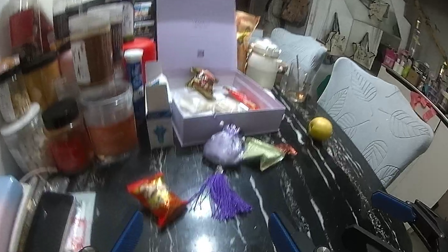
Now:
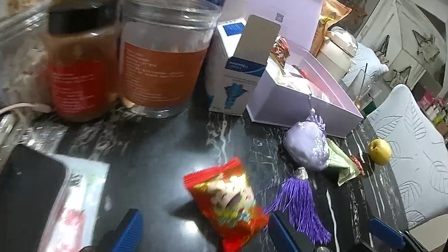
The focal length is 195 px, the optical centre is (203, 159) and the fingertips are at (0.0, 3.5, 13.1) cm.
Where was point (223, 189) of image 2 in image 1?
[147, 188]
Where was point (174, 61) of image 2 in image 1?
[115, 127]
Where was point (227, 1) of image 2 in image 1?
[146, 67]
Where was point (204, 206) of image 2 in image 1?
[143, 201]
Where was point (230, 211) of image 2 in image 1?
[153, 199]
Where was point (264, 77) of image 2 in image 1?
[176, 116]
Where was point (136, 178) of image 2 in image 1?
[110, 196]
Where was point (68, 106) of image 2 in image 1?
[67, 165]
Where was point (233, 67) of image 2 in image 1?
[152, 117]
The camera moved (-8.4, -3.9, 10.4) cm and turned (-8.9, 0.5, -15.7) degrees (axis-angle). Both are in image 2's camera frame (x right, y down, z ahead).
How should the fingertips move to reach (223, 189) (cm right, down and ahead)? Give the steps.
Same point in image 1: (147, 188)
Lens distortion: small
Corrected for the turn = (147, 188) rotated by (8.9, -0.5, 15.7) degrees = (144, 142)
Parallax in x = 144 - 223 = -79 px
Pixels from centre = 144 - 203 = -59 px
Depth = (focal length * move right - pixels from centre * move ahead) / parallax = (195 * (-8.4) - (-59) * 10.4) / (-79) = (-1638 - (-613.6)) / (-79) = -1024.4 / (-79) = 13.0 cm
Right of the camera = (x - centre x) * depth / focal length = (223 - 203) * 13.0 / 195 = 1.3 cm
Down from the camera = (y - centre y) * depth / focal length = (189 - 159) * 13.0 / 195 = 2.0 cm
Offset = (right, down, depth) - fingertips = (1.3, 2.0, 13.0) - (0.0, 3.5, 13.1) = (1.3, -1.5, -0.1) cm
Is that point where the fingertips would close? maybe
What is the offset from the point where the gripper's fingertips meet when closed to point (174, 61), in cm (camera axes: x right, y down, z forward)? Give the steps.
Same point in image 1: (115, 127)
Lens distortion: too large to triangulate
Depth by eye ~ 13.9 cm
Right of the camera ~ -2.3 cm
Down from the camera ~ -7.7 cm
Offset = (right, down, depth) - fingertips = (-2.3, -7.7, 13.9) - (0.0, 3.5, 13.1) = (-2.3, -11.2, 0.8) cm
Is that point where the fingertips would close? no
